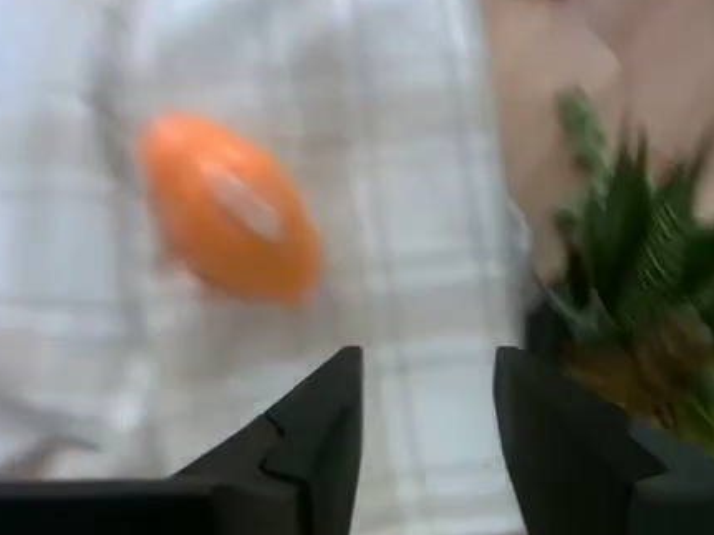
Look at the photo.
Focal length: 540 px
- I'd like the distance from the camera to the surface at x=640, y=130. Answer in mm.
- approximately 284 millimetres
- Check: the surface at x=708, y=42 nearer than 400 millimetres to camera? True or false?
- true
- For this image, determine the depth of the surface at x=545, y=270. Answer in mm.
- approximately 255 millimetres
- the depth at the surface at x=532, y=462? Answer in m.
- approximately 0.083 metres
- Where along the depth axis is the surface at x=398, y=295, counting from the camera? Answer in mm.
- approximately 211 millimetres
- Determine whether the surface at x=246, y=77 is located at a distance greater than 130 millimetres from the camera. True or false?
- true
